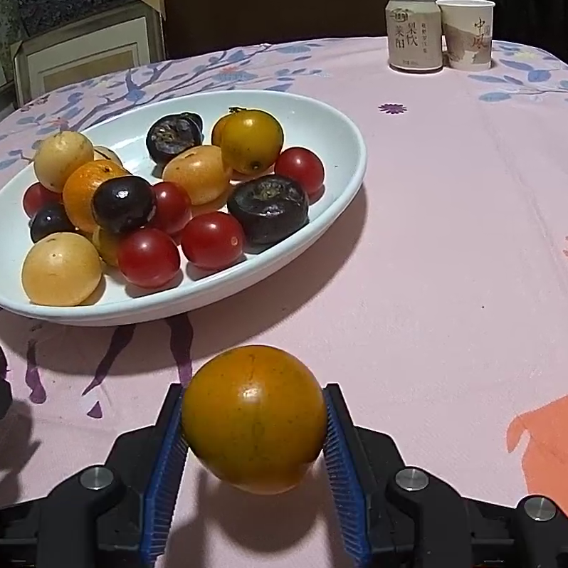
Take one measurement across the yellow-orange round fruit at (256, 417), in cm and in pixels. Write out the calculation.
Actual size ≈ 3.7 cm
Endpoints: (194, 375), (316, 458)
Size in the image = √((316 − 194)² + (458 − 375)²) = 148 px
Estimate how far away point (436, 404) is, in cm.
15.2
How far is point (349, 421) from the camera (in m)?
0.10
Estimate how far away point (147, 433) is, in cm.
9.6
